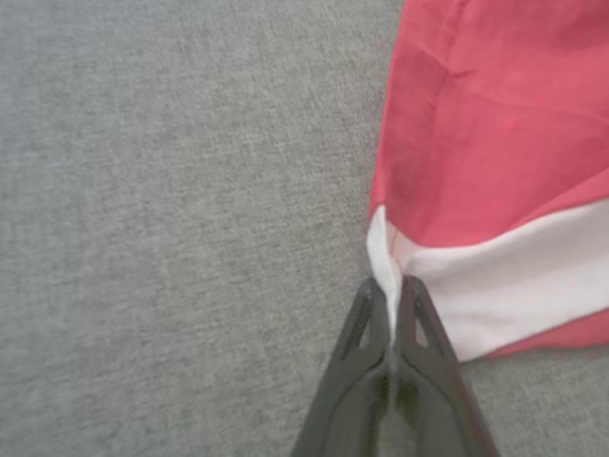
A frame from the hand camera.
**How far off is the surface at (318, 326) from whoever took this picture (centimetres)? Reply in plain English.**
The camera sees the surface at (318, 326) at a depth of 10.2 cm.

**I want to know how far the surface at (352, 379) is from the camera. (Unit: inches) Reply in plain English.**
Relative to the camera, the surface at (352, 379) sits at a depth of 2.9 in.

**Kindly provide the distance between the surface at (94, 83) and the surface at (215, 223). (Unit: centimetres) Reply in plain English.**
The segment joining the surface at (94, 83) and the surface at (215, 223) has a length of 5.4 cm.

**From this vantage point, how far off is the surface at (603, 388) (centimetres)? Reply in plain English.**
Seen from the camera, the surface at (603, 388) lies at a depth of 9.6 cm.

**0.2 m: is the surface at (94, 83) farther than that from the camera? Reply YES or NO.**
NO

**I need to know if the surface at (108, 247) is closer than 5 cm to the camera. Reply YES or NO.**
NO

